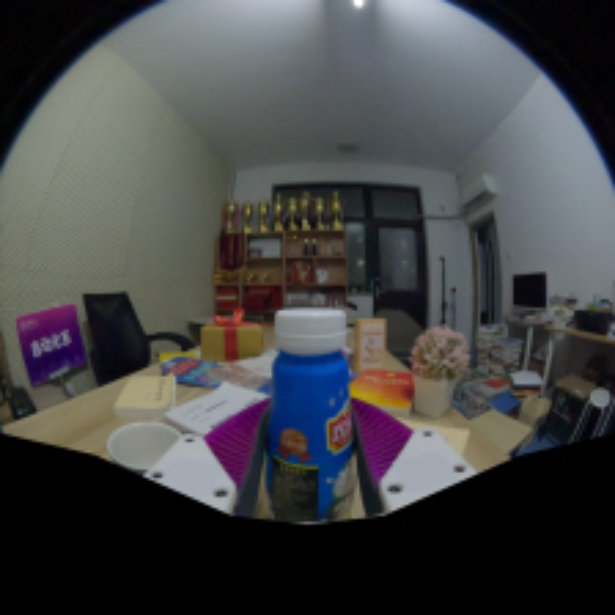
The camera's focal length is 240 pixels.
Quick check: how far is the surface at (391,341) from the surface at (399,319)? (in centimetres) 48 centimetres.
Tell me by how much the surface at (163,155) is farther from the camera than the blue bottle @ (308,418). (in centimetres) 161 centimetres.
So is the black chair @ (124,330) further from the camera than 200 centimetres, would you say? (Y/N) N.
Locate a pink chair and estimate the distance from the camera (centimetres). I don't see any pink chair in this image.
need distance the surface at (333,157) to the yellow box @ (144,391)
(in centimetres) 370 centimetres.
